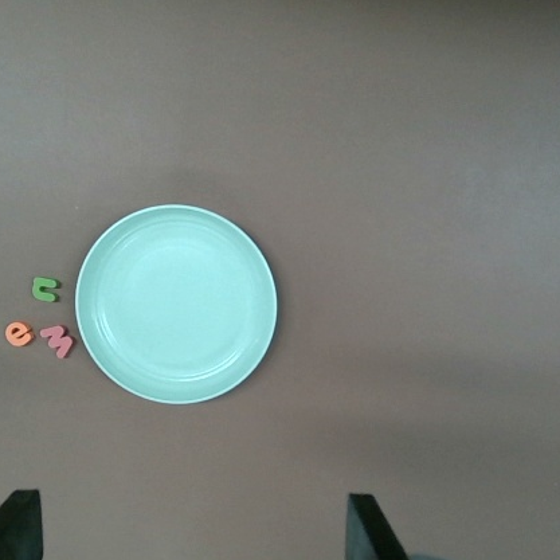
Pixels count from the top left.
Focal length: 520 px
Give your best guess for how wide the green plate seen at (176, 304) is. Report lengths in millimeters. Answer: Looks like 199 mm.
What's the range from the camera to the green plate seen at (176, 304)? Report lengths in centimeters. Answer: Approximately 53.0 cm.
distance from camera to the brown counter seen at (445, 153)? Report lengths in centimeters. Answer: Around 49.7 cm.
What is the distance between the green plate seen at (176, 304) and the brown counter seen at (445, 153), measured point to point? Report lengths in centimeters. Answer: It's about 30.0 cm.
